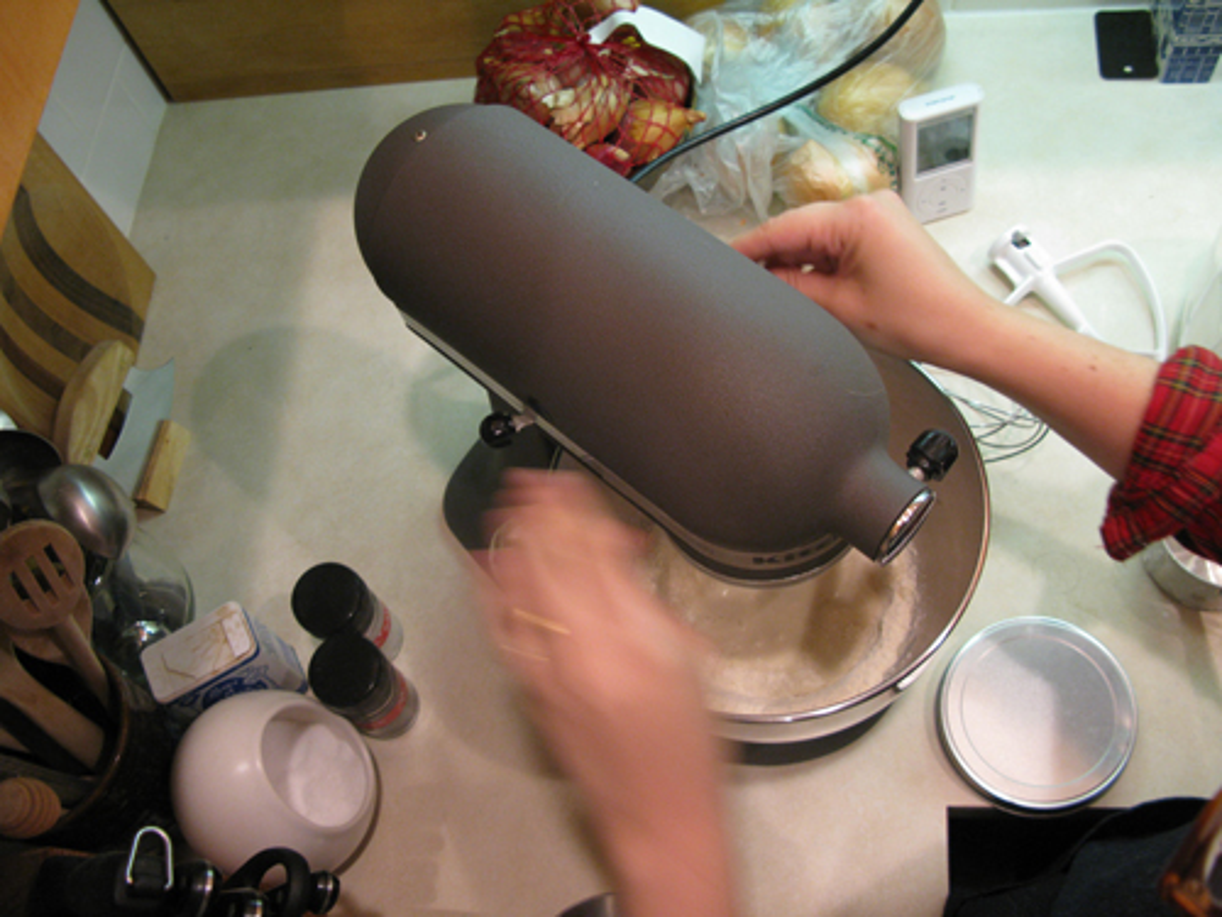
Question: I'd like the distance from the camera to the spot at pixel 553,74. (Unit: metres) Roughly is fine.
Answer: 0.85 metres.

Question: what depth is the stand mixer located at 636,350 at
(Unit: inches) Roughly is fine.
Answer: 19 inches.

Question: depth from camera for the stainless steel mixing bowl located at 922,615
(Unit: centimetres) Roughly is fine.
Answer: 64 centimetres.

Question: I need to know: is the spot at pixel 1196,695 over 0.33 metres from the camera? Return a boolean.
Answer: True

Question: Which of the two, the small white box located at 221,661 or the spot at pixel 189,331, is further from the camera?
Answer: The spot at pixel 189,331.

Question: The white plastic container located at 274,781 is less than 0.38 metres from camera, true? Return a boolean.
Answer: False

